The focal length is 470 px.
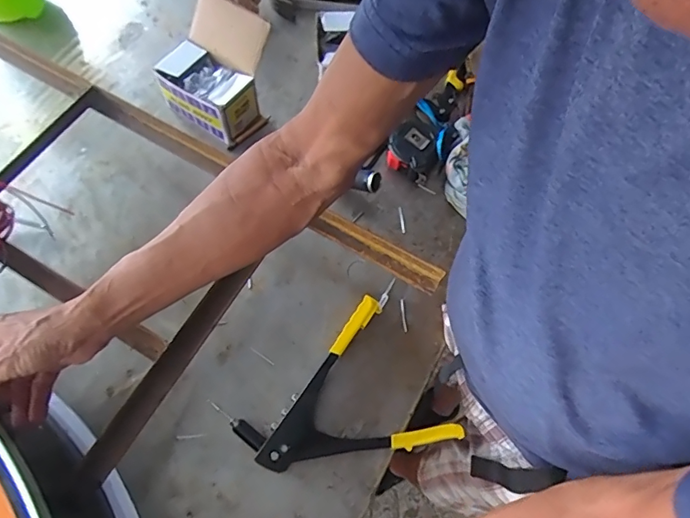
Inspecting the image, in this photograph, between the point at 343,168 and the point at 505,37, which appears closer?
the point at 505,37

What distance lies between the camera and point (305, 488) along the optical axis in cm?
53.6

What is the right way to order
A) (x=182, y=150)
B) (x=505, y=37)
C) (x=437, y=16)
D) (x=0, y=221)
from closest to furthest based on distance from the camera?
1. (x=505, y=37)
2. (x=437, y=16)
3. (x=0, y=221)
4. (x=182, y=150)

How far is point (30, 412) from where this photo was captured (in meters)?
0.437

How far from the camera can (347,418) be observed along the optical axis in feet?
1.852

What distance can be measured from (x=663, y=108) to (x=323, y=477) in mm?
498

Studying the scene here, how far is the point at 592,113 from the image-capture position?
0.211m

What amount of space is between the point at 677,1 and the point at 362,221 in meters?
0.601

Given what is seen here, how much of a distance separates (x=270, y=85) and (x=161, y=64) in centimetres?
17.6

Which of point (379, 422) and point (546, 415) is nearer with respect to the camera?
point (546, 415)

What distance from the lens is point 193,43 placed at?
2.312 feet

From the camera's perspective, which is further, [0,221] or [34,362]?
[0,221]

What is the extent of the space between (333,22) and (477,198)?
1.702 ft

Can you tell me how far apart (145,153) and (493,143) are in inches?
23.63

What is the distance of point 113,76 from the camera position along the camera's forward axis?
769mm

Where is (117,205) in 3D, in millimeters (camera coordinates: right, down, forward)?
(-327, -78, 667)

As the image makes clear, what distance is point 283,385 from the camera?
0.573 metres

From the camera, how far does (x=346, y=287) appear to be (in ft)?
2.105

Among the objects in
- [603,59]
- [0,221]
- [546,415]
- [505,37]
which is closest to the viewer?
[603,59]

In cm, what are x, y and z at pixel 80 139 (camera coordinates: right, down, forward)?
(-39.9, -18.1, 69.7)

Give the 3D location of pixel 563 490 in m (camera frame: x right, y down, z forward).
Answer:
(0.152, 0.160, 0.328)

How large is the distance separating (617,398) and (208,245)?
0.333 m

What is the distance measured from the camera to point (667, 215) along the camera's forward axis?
19.9 centimetres
